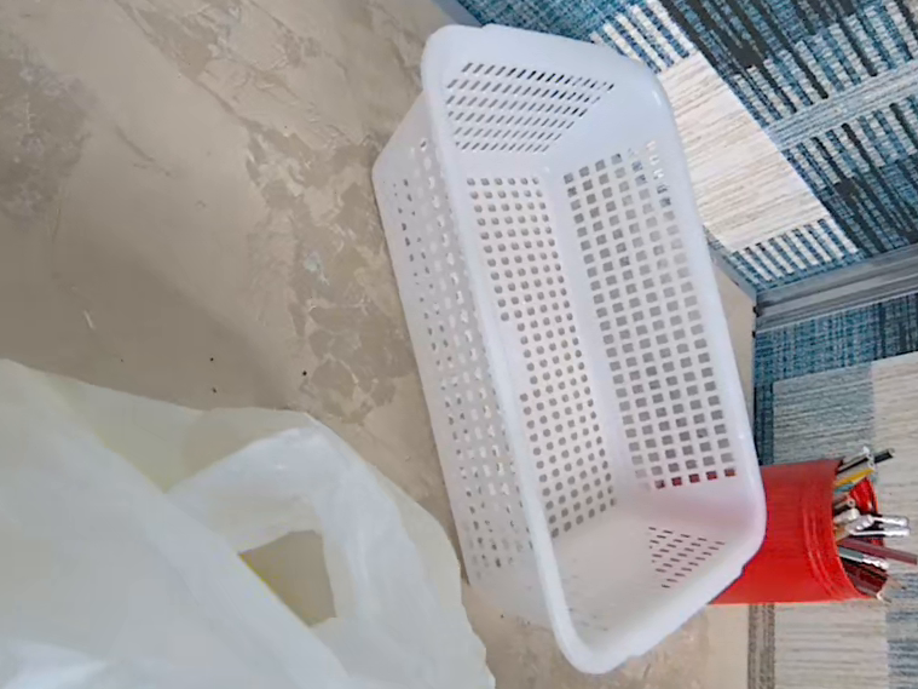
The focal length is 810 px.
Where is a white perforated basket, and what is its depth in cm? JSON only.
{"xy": [535, 189], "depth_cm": 66.2}
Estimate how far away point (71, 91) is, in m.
0.41
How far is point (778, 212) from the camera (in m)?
0.84
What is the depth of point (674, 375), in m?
0.65
